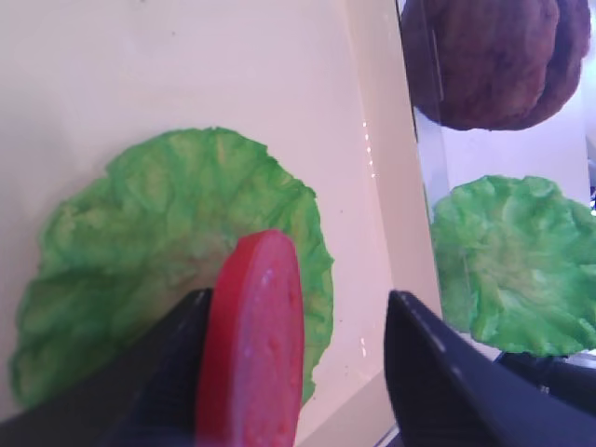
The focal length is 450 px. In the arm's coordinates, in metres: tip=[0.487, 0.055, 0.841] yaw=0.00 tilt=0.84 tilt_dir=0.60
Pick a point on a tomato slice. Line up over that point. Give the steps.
Tomato slice: at (255, 344)
Where the gripper would land: (214, 292)
Gap right in the image ≈ -0.018 m, ignoring height (the point only appears right of the landing spot because of the viewpoint)
Gap up in the image ≈ -0.006 m
Image right, in the arm's axes = (cos(yaw), sin(yaw)) = (cos(0.00), sin(0.00)) = (1.000, 0.000)
Image up, in the arm's axes = (-sin(yaw), cos(yaw)) = (0.000, 1.000)
Move = gap right × image right + gap up × image up = -0.018 × (1.000, 0.000) + (-0.006) × (0.000, 1.000) = (-0.018, -0.006) m
New position = tip + move = (0.487, 0.055) + (-0.018, -0.006) = (0.469, 0.049) m
Distance to move = √((-0.018)² + (-0.006)²) = 0.019 m
Lined up to begin with (within 0.02 m)? 0.019 < 0.02, so yes
